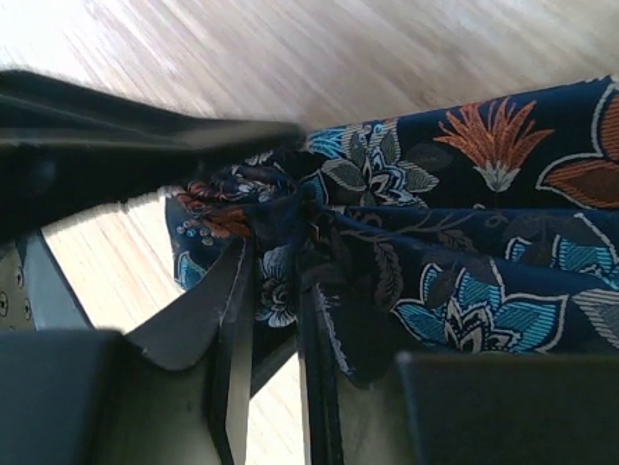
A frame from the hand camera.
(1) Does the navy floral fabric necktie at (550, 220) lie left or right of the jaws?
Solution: right
